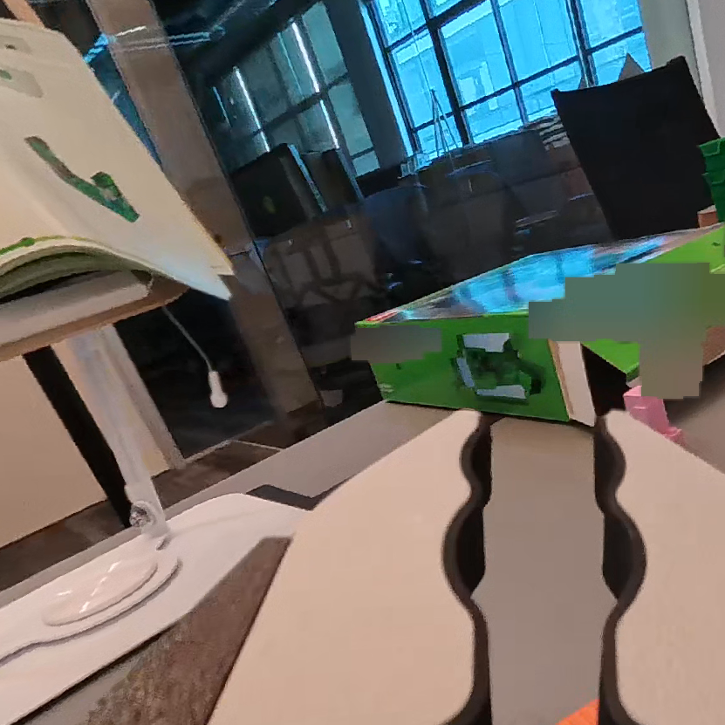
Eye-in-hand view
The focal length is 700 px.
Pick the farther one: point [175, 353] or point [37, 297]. point [175, 353]
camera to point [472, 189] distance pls about 4.29 m
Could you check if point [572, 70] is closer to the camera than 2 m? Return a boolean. false
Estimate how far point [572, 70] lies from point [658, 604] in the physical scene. about 5.43 m
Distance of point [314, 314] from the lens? about 4.22 m
